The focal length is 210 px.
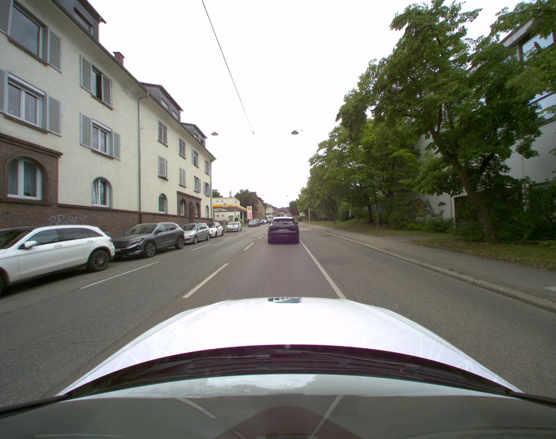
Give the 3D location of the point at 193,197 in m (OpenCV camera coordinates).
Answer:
(-10.23, -2.40, 24.00)

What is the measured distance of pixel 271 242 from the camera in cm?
1271

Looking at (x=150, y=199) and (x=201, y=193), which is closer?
(x=150, y=199)

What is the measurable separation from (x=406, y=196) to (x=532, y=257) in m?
13.7

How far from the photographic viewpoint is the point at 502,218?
27.2 ft

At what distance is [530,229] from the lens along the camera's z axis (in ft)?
25.7

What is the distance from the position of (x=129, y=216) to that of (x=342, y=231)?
695 inches

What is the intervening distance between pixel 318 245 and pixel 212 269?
21.7 ft

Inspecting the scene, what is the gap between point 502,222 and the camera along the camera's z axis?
7932 mm

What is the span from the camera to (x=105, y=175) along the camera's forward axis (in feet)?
40.8

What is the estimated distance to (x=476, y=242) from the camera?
26.9ft

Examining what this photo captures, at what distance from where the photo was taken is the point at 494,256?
249 inches

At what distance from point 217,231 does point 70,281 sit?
48.4 feet

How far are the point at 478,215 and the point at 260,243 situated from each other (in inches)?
405

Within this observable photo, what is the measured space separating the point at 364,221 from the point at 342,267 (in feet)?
65.2

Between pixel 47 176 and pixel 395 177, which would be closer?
pixel 47 176

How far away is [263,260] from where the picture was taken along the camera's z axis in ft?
25.0

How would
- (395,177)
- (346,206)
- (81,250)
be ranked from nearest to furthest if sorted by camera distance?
(81,250)
(395,177)
(346,206)

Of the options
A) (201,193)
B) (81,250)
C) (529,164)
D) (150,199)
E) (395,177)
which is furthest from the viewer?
(201,193)

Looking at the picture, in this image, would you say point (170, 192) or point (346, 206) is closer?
point (170, 192)

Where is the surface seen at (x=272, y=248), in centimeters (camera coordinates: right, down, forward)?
(-46, 153, 1065)

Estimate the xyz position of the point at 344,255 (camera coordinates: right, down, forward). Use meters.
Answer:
(2.53, 1.49, 8.40)

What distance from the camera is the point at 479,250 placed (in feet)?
23.3
